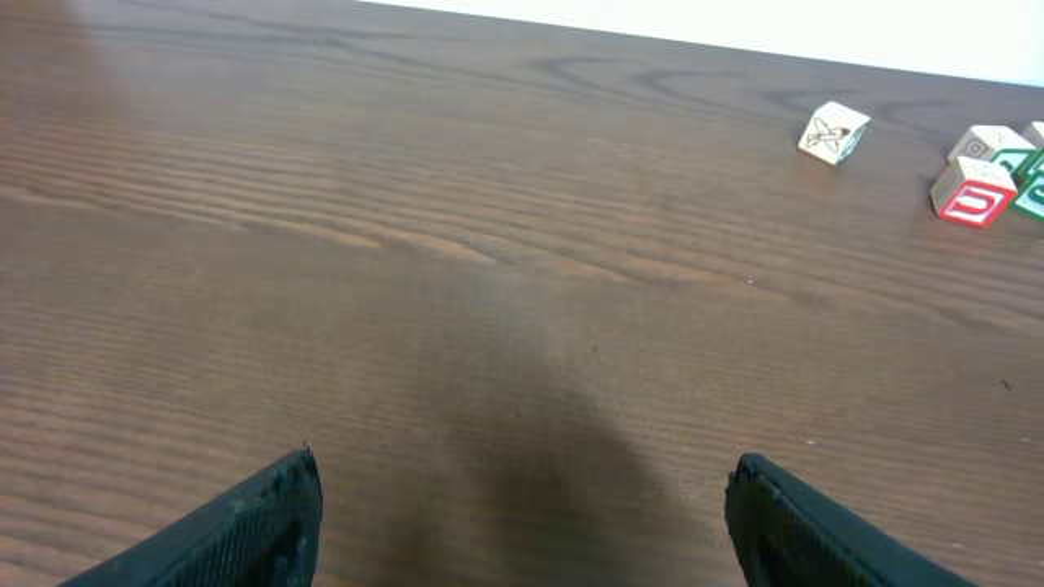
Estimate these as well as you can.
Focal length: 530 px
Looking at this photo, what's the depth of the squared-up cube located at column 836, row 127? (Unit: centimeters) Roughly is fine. Approximately 36 centimeters
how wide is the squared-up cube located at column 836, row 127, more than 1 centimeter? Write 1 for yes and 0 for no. 1
